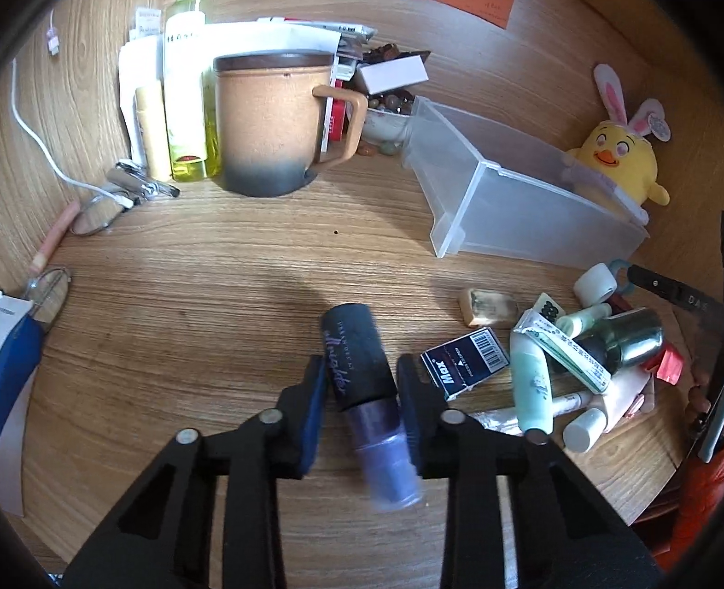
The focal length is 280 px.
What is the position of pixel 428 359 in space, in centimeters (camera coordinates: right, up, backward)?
(3.3, -3.2, -13.5)

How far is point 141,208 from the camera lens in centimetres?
18.1

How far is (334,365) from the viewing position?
111 millimetres

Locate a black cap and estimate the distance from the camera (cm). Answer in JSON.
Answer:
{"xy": [363, 363], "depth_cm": 10.8}

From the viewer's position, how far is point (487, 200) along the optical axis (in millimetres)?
158

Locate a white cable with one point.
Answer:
[37,137]

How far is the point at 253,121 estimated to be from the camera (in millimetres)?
151

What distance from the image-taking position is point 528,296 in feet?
0.617

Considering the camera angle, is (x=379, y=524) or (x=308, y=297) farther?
(x=308, y=297)

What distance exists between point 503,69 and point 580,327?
0.373 metres

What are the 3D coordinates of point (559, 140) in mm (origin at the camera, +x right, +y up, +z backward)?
(344, 268, -349)

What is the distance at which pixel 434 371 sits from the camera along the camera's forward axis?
131 millimetres

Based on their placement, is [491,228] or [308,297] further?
[491,228]

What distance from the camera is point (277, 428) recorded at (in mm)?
72

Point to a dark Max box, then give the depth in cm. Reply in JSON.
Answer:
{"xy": [464, 358], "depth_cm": 13.8}

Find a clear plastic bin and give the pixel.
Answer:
(523,187)

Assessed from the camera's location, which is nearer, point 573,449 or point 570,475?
point 570,475

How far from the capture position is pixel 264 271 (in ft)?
0.532

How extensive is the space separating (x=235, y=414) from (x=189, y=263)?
0.102 meters

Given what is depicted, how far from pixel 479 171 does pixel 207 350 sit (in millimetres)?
174

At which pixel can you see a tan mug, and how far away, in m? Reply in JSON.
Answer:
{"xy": [270, 127], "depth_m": 0.158}

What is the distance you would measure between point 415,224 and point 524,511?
0.202m
